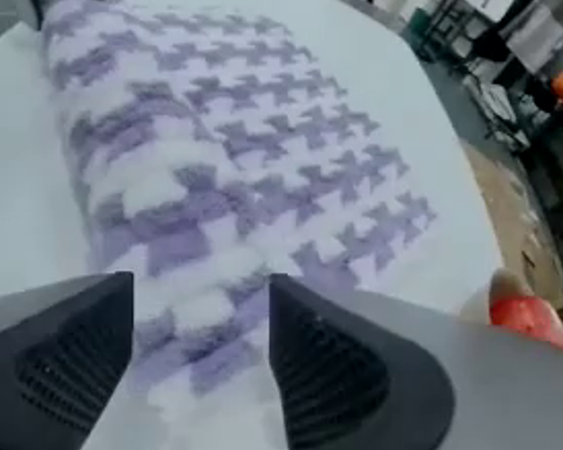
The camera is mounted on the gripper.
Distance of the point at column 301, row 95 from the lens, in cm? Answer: Looking through the camera, the point at column 301, row 95 is about 34.5 centimetres away.
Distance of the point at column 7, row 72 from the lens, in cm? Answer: Looking through the camera, the point at column 7, row 72 is about 16.4 centimetres away.
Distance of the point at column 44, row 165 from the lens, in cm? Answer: Looking through the camera, the point at column 44, row 165 is about 16.4 centimetres away.
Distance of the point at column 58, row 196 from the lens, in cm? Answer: Looking through the camera, the point at column 58, row 196 is about 16.4 centimetres away.
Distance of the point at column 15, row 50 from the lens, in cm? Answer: Looking through the camera, the point at column 15, row 50 is about 17.4 centimetres away.
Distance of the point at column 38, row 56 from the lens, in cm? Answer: Looking through the camera, the point at column 38, row 56 is about 18.3 centimetres away.
